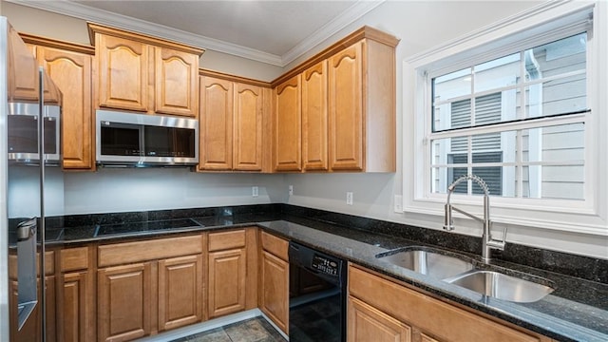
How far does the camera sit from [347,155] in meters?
2.14

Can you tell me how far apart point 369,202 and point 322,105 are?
2.88 feet

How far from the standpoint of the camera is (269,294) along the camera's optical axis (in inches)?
99.3

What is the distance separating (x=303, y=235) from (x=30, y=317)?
1508 millimetres

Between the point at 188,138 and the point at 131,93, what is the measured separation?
55cm

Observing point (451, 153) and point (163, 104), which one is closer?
point (451, 153)

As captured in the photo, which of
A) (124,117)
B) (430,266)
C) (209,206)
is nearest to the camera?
(430,266)

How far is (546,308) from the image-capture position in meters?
1.04

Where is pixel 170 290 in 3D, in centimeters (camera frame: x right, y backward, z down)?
(-106, -233, 95)

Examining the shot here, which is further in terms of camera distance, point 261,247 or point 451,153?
point 261,247

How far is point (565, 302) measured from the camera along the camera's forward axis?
1085 mm

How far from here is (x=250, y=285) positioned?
267 cm

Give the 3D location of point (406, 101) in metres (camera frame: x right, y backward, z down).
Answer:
(0.73, -2.10, -0.50)

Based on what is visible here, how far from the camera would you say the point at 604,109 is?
1.27 metres

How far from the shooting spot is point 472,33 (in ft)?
5.64

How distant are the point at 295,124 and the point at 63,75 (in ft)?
5.95

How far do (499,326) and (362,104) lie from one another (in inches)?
57.4

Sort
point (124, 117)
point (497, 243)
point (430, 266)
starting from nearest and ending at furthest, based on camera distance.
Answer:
point (497, 243), point (430, 266), point (124, 117)

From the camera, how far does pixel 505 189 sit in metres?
1.72

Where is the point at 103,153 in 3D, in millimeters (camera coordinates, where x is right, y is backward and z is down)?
(-1540, -2244, -135)

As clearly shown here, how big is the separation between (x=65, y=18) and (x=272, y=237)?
2.53 metres

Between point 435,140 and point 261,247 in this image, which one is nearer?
point 435,140

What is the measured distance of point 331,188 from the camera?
2840 mm
